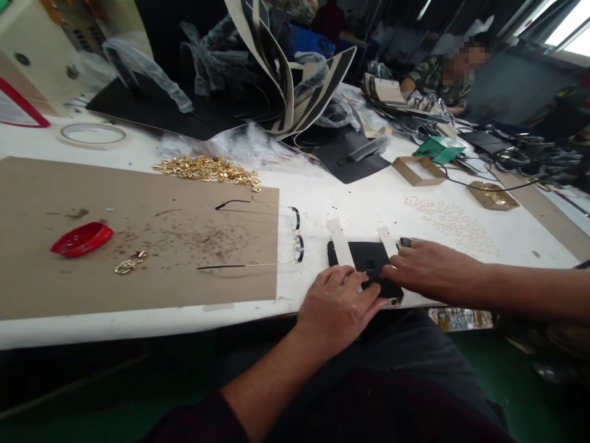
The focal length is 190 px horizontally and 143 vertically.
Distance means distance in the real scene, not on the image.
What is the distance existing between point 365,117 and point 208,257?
1.00 meters

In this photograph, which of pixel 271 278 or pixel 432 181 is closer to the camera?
pixel 271 278

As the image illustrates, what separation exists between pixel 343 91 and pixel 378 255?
3.636ft

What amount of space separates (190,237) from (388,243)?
359 millimetres

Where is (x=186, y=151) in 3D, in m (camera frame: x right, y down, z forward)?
(-0.219, -0.196, 0.462)

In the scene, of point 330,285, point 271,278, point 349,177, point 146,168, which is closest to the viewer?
point 330,285

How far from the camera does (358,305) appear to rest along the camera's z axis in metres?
0.23

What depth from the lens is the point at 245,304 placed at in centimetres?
27.9

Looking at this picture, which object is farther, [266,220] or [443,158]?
[443,158]

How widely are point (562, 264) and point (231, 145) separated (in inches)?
41.25

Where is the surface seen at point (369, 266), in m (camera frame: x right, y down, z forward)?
(0.136, 0.110, 0.332)

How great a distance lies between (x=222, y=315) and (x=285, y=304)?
0.08 meters

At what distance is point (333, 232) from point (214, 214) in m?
0.22

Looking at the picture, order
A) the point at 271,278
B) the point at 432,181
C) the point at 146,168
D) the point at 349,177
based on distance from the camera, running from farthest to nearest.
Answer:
1. the point at 432,181
2. the point at 349,177
3. the point at 146,168
4. the point at 271,278

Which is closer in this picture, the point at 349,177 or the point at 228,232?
the point at 228,232

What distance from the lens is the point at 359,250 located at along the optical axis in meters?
0.35

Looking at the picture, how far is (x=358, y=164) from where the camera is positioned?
563 millimetres

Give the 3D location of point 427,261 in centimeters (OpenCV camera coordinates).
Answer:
(15.7, 6.5, 20.4)

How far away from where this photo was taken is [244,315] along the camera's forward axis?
0.27 meters

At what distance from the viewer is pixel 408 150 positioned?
738 millimetres

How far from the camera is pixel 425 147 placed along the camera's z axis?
2.188ft

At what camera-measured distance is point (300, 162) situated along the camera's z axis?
1.657ft

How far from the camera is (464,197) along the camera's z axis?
23.28 inches
